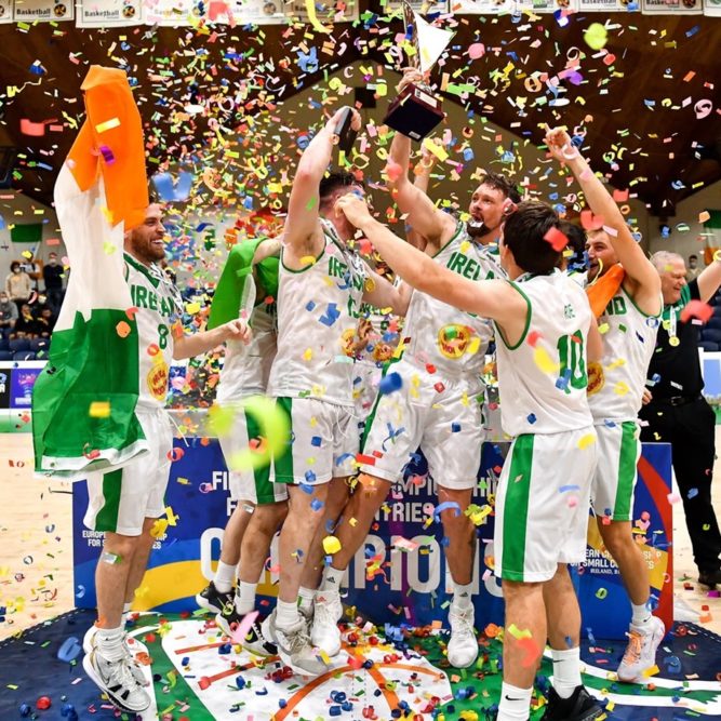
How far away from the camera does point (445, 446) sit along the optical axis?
3.28 meters

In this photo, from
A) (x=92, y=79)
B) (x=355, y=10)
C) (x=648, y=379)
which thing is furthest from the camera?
(x=355, y=10)

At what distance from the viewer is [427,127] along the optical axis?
2.96 m

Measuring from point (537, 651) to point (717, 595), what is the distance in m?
2.29

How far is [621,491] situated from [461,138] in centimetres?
1300

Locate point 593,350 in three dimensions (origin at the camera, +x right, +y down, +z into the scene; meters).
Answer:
(0.87, -0.04, 2.85)

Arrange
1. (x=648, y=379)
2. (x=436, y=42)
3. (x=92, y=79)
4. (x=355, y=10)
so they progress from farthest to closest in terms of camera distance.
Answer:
1. (x=355, y=10)
2. (x=648, y=379)
3. (x=436, y=42)
4. (x=92, y=79)

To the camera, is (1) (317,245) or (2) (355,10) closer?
(1) (317,245)

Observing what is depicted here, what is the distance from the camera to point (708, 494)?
4203mm

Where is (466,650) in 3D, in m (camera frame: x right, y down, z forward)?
(0.44, 1.22, 3.21)

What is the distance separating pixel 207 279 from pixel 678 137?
36.3 feet

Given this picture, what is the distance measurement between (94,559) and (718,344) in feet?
37.8

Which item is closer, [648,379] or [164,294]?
[164,294]

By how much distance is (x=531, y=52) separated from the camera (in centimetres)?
1108

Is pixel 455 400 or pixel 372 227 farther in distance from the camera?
pixel 455 400

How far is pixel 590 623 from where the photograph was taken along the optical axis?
357 centimetres

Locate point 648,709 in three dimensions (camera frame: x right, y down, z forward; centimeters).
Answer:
(106, 129, 283)

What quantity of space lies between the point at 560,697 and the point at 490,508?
1.00 m

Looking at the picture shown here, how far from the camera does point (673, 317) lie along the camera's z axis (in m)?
3.96

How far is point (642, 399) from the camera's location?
3.58m

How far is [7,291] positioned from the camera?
14.5 m

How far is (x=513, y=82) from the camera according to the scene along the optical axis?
1181cm

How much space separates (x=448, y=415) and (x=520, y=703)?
48.4 inches
